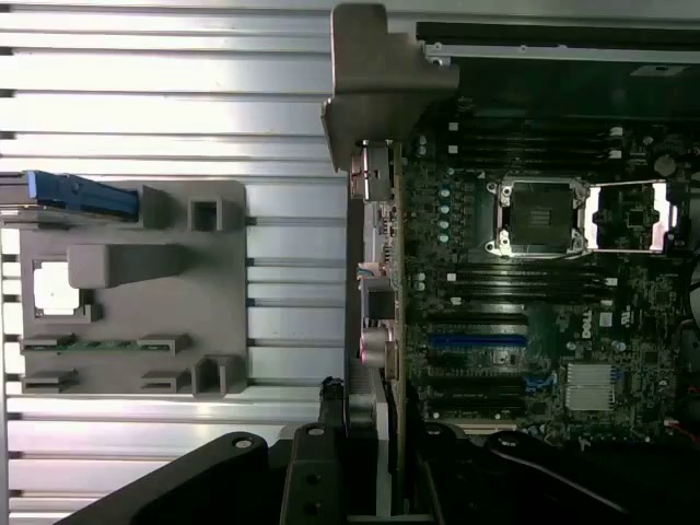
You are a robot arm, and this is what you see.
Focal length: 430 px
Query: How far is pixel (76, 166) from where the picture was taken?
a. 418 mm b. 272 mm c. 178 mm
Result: a
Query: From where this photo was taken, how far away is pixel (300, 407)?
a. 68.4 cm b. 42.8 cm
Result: b
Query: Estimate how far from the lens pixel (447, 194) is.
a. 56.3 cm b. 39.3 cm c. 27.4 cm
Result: b
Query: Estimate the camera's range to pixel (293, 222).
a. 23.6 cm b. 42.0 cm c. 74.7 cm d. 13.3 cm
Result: b
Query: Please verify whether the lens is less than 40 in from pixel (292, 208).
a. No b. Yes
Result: b
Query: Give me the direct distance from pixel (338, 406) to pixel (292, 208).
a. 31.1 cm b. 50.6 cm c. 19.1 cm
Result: a
